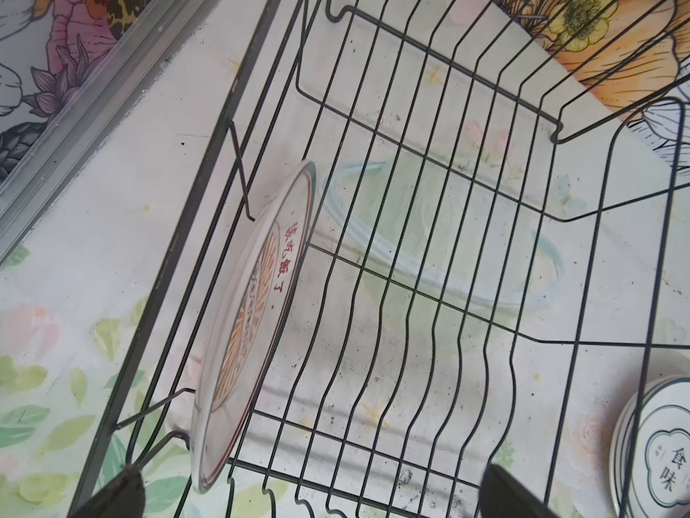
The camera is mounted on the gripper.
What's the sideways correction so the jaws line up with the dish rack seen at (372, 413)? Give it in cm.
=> 5.5 cm right.
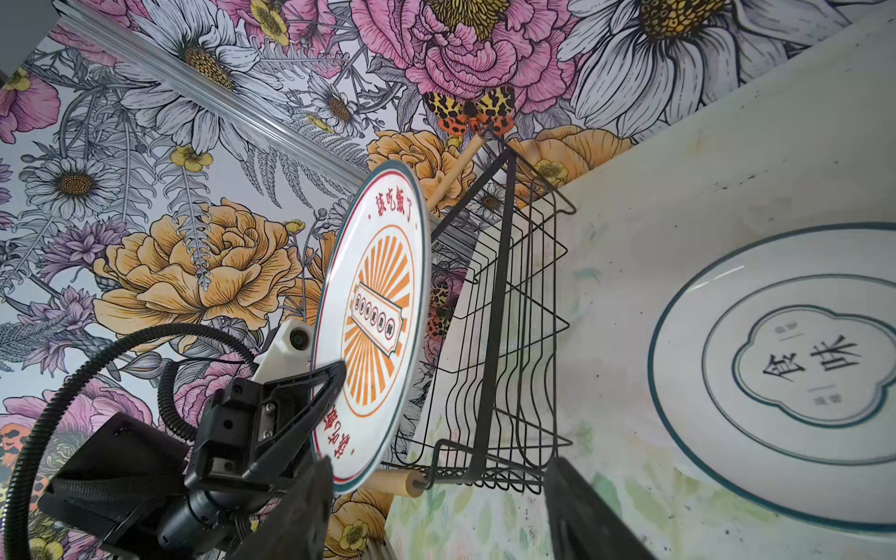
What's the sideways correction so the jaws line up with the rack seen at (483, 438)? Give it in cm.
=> 4.1 cm right.
